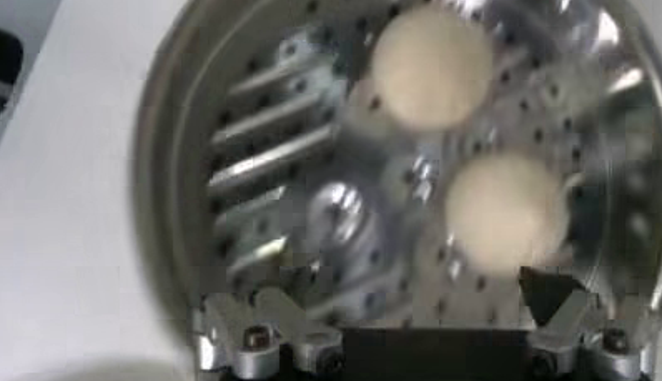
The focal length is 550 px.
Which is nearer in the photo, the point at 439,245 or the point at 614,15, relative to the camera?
the point at 614,15

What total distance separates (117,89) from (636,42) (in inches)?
15.81

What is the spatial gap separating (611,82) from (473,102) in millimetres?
86

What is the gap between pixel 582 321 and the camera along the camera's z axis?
0.546ft

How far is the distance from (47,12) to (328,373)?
102.9 centimetres

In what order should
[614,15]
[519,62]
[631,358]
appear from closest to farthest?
[631,358], [614,15], [519,62]

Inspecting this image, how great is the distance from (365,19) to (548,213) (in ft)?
0.549

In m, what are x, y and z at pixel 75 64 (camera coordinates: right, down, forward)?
(-0.213, -0.107, 0.477)

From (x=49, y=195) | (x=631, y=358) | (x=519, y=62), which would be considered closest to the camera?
(x=631, y=358)

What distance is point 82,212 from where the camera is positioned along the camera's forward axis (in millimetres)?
471

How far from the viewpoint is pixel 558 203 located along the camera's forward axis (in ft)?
1.005

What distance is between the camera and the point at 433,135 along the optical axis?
344 mm

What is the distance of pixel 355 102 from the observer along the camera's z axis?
1.125ft

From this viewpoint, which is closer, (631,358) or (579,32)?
(631,358)

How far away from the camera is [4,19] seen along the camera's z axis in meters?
0.965

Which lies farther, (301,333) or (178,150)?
(178,150)

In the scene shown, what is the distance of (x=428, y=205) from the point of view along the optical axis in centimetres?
34.2

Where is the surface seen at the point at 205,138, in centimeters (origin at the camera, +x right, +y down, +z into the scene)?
(-7.4, -3.1, 33.5)

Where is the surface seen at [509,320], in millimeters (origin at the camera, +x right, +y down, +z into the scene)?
(114, 82, 342)

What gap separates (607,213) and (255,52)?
0.246m

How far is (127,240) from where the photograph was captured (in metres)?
0.473

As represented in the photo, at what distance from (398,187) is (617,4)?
16.7 centimetres

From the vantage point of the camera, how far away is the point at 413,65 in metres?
0.311
